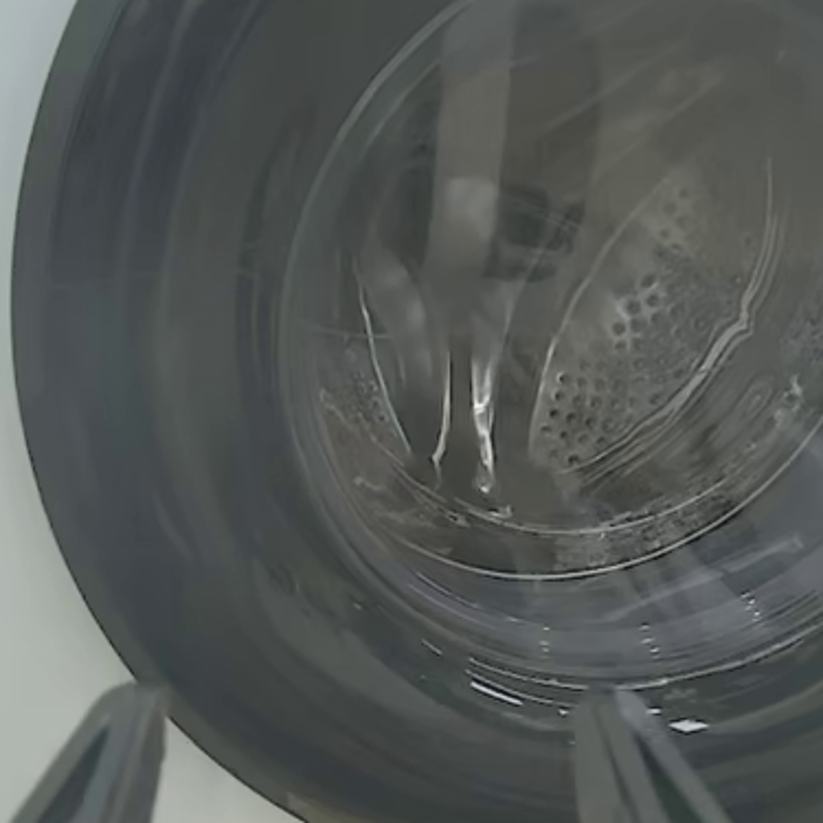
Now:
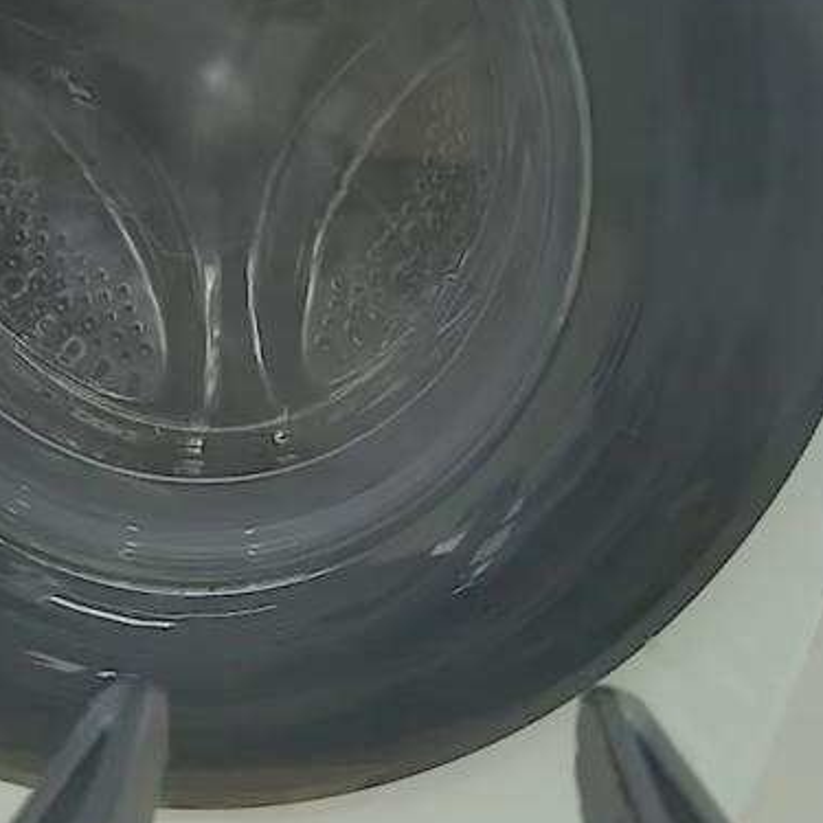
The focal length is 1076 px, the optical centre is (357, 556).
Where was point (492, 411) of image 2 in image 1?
out of view
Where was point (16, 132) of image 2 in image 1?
[478, 276]
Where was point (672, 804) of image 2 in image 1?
on the gripper
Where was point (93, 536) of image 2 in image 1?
[507, 638]
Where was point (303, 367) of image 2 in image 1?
[697, 474]
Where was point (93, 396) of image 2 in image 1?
[503, 507]
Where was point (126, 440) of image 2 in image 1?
[529, 546]
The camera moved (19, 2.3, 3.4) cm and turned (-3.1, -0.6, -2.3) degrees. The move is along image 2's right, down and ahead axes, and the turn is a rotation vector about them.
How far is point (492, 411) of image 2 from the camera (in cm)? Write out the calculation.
In image 1: out of view, so can't triangulate
Depth ≈ 44.8 cm
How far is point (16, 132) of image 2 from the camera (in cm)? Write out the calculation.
In image 1: (478, 276)
Lens distortion: small
Corrected for the turn = (478, 276) rotated by (3.1, 0.6, 2.3) degrees = (504, 218)
Disparity in x = 504 - 16 = 488 px
Pixels from centre = 504 - 357 = 147 px
Depth = (focal length * move right - pixels from centre * move ahead) / disparity = (1076 * 19 - 147 * 3.4) / 488 = (20444 - 499.8) / 488 = 19944.2 / 488 = 40.9 cm
